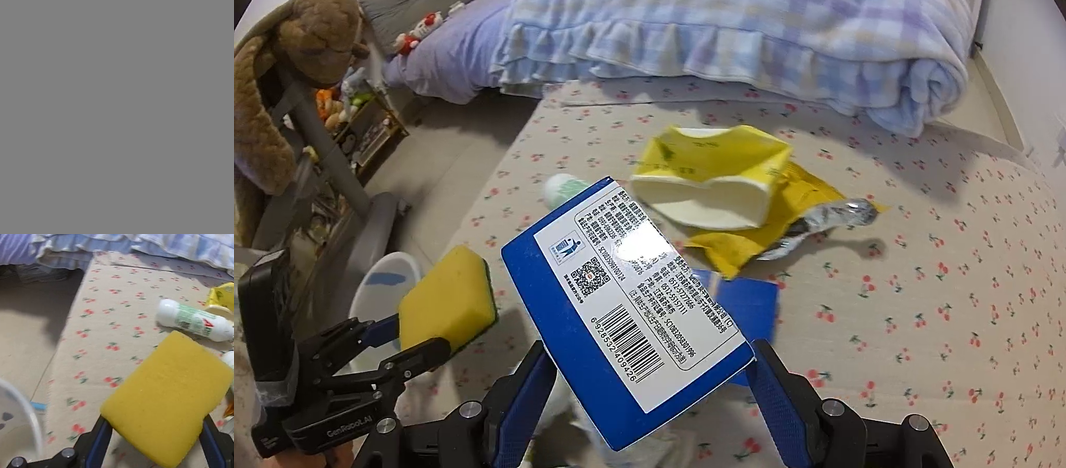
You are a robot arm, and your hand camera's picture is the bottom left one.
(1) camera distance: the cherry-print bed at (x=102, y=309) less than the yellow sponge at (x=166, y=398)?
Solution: No.
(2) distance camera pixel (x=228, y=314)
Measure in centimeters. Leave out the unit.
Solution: 25
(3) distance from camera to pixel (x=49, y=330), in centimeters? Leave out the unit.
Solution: 64
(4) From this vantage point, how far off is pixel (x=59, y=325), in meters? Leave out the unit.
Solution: 0.66
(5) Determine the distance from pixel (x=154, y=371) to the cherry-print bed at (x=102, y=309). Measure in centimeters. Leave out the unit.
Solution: 16
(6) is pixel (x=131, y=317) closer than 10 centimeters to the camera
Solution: No.
